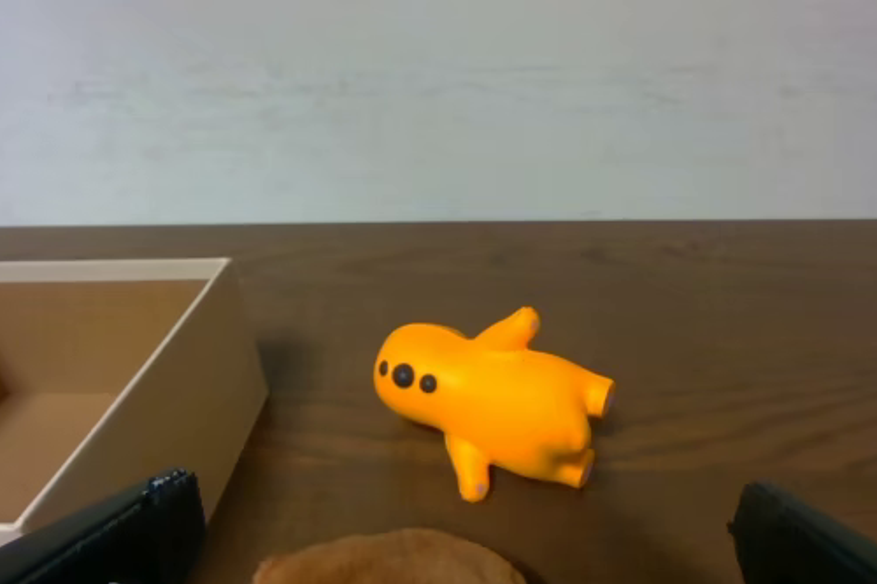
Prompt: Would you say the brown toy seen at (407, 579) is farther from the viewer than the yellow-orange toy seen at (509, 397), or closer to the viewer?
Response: closer

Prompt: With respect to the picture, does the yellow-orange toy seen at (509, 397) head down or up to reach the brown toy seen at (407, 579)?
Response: down

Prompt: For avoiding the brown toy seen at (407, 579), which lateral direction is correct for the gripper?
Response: right

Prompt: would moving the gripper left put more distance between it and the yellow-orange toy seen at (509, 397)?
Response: yes

